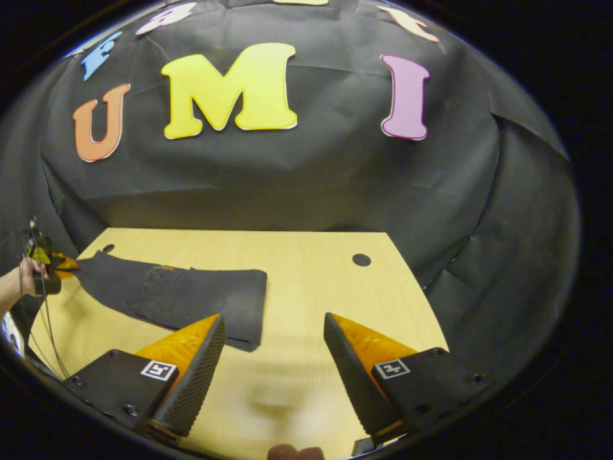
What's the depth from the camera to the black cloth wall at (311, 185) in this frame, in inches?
Roughly 21.3 in from the viewpoint.
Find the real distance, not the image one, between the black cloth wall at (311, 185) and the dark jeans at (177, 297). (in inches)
About 17.8 in, straight-line.
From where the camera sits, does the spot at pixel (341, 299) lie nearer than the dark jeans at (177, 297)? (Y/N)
N.
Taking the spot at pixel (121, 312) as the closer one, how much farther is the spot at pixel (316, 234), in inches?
Close to 14.9 in.
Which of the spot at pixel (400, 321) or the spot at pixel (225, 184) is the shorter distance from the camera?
Pretty sure it's the spot at pixel (400, 321).
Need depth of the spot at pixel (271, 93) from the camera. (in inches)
It's roughly 14.9 in from the lens.
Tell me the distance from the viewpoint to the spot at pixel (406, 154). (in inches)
About 20.1 in.
